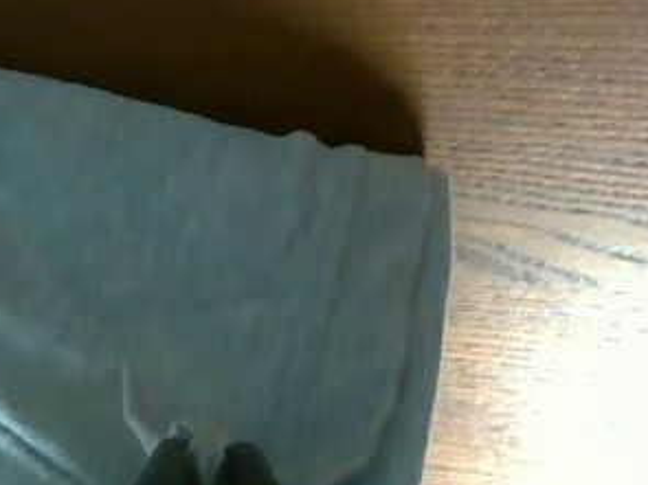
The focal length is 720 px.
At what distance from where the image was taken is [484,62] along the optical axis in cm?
18.5

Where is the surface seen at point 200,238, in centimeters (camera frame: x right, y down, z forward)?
(-3.4, -0.1, 19.4)

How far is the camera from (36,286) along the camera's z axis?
0.641 feet

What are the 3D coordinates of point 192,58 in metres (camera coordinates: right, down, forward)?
(-0.036, -0.051, 0.191)

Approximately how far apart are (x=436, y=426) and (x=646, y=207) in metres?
0.093

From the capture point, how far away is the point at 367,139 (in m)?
0.197

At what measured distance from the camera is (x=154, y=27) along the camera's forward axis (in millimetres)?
188

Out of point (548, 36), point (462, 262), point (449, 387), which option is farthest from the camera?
point (449, 387)

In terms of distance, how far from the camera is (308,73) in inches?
7.48

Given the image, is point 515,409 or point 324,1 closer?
point 324,1

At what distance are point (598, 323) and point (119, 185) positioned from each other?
0.140 metres

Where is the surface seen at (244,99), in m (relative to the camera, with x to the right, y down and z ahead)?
(-0.022, -0.040, 0.195)

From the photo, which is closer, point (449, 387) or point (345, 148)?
point (345, 148)

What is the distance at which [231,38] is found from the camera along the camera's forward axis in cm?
18.7

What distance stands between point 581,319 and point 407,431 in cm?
6.3

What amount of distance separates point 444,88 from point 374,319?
62 mm

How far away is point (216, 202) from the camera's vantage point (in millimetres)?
194

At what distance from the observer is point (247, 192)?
19.3 centimetres

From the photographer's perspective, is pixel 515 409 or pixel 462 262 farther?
pixel 515 409

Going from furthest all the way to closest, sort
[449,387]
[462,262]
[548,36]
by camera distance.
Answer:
[449,387]
[462,262]
[548,36]

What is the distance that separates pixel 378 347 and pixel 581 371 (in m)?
0.070

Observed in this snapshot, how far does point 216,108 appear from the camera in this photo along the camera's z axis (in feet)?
0.648

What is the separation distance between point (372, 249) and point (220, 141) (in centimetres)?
5.0
